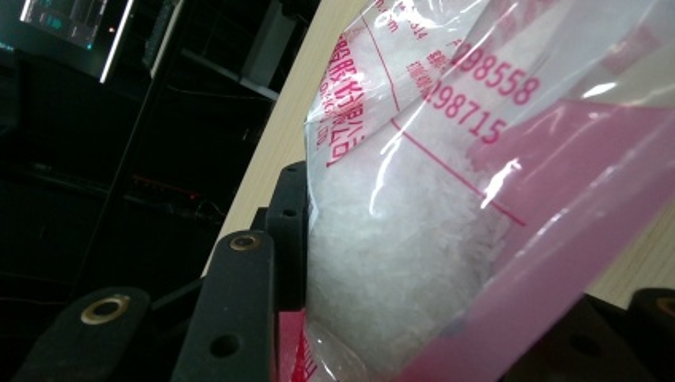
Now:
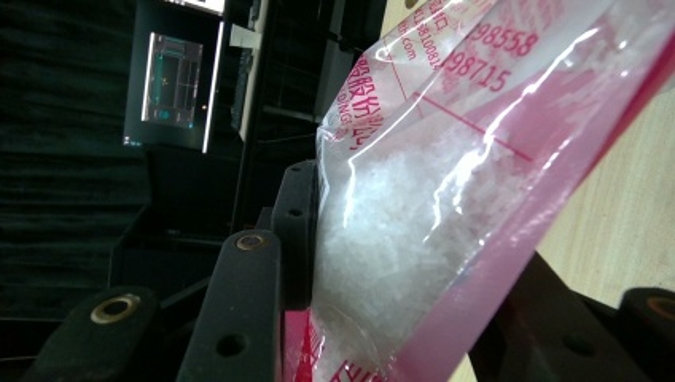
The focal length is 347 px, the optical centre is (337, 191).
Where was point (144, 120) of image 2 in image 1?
[23, 20]
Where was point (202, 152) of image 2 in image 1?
[99, 81]
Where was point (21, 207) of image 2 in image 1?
out of view
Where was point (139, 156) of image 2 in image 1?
[8, 65]
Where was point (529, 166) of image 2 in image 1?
moved
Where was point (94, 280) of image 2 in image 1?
out of view
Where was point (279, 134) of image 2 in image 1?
[197, 86]
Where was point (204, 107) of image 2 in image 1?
[111, 30]
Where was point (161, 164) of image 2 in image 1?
[40, 83]
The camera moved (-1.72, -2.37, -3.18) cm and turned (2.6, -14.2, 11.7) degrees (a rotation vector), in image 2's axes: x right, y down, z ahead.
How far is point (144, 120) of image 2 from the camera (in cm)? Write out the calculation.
In image 1: (23, 20)
Lens distortion: small
With the camera's turn undone = (23, 20) rotated by (-2.6, 14.2, -11.7) degrees = (136, 112)
Disparity in x = 136 - 144 = -8 px, too small to triangulate
Estimated depth: about 158.3 cm
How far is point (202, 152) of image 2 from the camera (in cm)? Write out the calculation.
In image 1: (99, 81)
Lens distortion: small
With the camera's turn undone = (99, 81) rotated by (-2.6, 14.2, -11.7) degrees = (197, 146)
Disparity in y = 146 - 152 = -6 px, too small to triangulate
Estimated depth: about 167.7 cm
